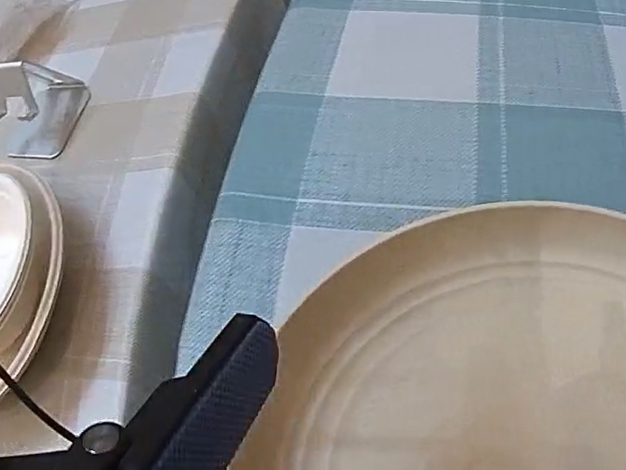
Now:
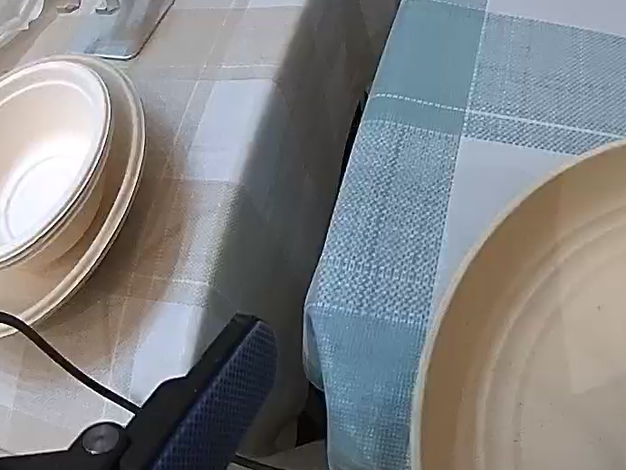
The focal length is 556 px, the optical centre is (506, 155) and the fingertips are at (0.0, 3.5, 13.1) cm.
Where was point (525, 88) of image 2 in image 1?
[353, 170]
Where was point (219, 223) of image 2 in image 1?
[136, 306]
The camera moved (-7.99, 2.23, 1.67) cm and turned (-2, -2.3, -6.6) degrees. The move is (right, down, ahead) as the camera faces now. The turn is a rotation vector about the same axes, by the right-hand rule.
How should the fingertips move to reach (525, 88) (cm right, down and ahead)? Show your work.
Match in image 1: (353, 170)
Lens distortion: small
Corrected for the turn = (353, 170) rotated by (2, 2.3, 6.6) degrees = (377, 134)
Disparity in x = 377 - 525 = -148 px
Pixels from centre = 377 - 506 = -129 px
Depth = (focal length * move right - pixels from centre * move ahead) / disparity = (556 * (-7.99) - (-129) * 1.67) / (-148) = (-4442.44 - (-215.43)) / (-148) = -4227.01 / (-148) = 28.6 cm
Right of the camera = (x - centre x) * depth / focal length = (525 - 506) * 28.6 / 556 = 1.0 cm
Down from the camera = (y - centre y) * depth / focal length = (88 - 155) * 28.6 / 556 = -3.4 cm
Offset = (right, down, depth) - fingertips = (1.0, -3.4, 28.6) - (0.0, 3.5, 13.1) = (1.0, -6.9, 15.5) cm
Between the fingers? no
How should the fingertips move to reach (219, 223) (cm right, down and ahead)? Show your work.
Match in image 1: (136, 306)
Lens distortion: too large to triangulate
Depth by eye ≈ 32.2 cm
Right of the camera ≈ -18.4 cm
Down from the camera ≈ 4.4 cm
Offset = (right, down, depth) - fingertips = (-18.4, 4.4, 32.2) - (0.0, 3.5, 13.1) = (-18.4, 0.9, 19.1) cm
Between the fingers? no
